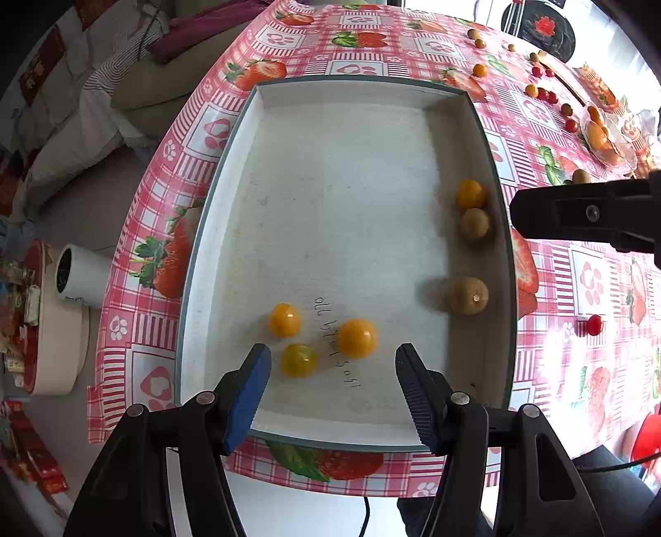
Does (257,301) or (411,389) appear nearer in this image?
(411,389)

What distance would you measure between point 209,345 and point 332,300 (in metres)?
0.10

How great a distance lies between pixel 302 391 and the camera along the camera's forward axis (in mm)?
157

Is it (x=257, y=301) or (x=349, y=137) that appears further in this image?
(x=349, y=137)

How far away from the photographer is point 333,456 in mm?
147

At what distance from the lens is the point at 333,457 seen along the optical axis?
0.482ft

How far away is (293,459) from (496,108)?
1.335 ft

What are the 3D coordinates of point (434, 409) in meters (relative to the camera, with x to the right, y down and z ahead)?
(0.034, 0.043, 0.073)

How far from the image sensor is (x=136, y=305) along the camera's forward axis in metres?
0.15

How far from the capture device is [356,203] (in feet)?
0.60

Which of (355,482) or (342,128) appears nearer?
(355,482)

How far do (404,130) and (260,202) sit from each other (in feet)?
0.48

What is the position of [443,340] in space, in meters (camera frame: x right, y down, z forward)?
(0.074, 0.039, 0.157)

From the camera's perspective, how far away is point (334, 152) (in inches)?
7.74

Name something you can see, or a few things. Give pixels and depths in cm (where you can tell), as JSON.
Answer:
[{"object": "white tray", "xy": [331, 93], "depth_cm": 20.1}, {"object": "white cylinder", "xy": [79, 271]}]

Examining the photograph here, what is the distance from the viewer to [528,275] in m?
0.16

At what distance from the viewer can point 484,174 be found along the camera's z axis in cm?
16.2

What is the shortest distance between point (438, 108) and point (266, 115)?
0.18m
